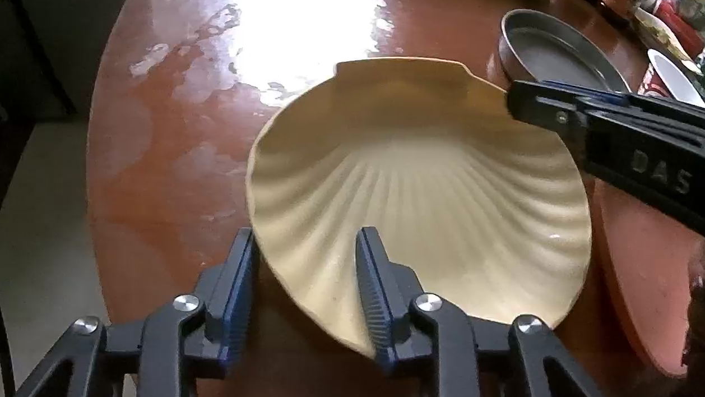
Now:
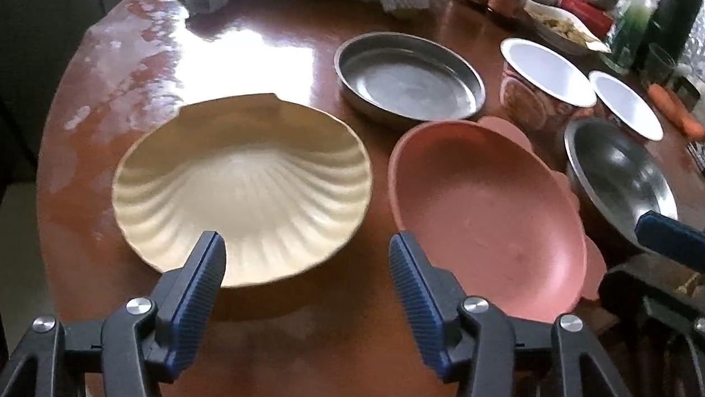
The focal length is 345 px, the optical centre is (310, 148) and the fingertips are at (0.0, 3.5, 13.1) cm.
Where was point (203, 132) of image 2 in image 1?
[359, 100]
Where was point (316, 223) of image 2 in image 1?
[526, 254]
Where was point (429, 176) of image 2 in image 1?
[610, 197]
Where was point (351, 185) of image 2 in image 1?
[563, 207]
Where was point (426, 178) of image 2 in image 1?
[609, 200]
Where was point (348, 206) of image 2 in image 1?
[567, 237]
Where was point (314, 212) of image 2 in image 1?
[524, 240]
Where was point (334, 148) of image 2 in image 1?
[532, 150]
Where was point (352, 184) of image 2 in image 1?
[564, 206]
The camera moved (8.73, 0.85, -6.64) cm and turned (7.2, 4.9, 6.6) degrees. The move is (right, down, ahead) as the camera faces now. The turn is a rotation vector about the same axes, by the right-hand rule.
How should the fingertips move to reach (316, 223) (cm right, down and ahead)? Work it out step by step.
Match in image 1: (526, 254)
Lens distortion: too large to triangulate
Depth ≈ 19.6 cm
Right of the camera = (x - centre x) × depth / focal length = (316 - 310) × 19.6 / 345 = 0.3 cm
Down from the camera = (y - centre y) × depth / focal length = (223 - 148) × 19.6 / 345 = 4.3 cm
Offset = (right, down, depth) - fingertips = (0.3, 4.3, 19.6) - (0.0, 3.5, 13.1) = (0.3, 0.8, 6.5) cm
If I closed now, would that point be between the fingertips? no
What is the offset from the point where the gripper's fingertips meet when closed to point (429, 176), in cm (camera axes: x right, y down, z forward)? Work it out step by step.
Match in image 1: (610, 197)
Lens distortion: too large to triangulate
Depth ≈ 22.2 cm
Right of the camera ≈ 8.0 cm
Down from the camera ≈ 1.9 cm
Offset = (right, down, depth) - fingertips = (8.0, 1.9, 22.2) - (0.0, 3.5, 13.1) = (8.0, -1.6, 9.1) cm
If I closed now, would that point be between the fingertips? no
